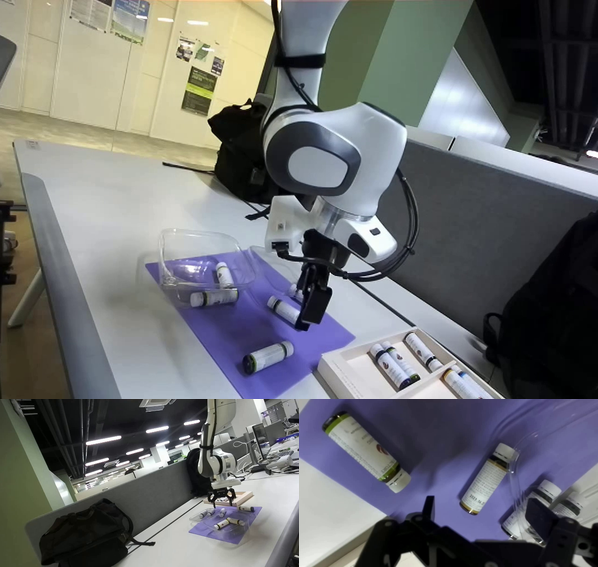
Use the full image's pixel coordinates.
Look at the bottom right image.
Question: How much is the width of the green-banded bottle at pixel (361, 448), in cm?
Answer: 2.4 cm

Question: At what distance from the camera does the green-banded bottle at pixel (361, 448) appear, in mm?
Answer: 140 mm

